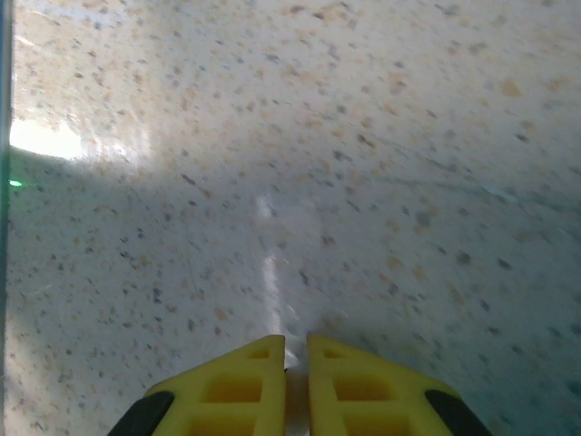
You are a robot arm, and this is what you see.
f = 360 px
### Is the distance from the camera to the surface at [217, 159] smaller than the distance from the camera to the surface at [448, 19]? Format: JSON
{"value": false}

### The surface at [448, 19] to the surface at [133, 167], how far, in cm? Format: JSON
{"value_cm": 11.8}

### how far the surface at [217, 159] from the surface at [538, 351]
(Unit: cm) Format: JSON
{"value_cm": 10.7}

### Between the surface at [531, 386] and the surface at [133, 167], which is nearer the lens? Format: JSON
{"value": "surface at [531, 386]"}

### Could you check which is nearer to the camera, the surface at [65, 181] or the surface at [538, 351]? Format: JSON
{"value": "surface at [538, 351]"}

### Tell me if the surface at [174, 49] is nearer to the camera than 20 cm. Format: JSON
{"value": true}

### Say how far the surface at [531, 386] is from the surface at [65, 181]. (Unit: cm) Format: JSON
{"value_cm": 17.8}

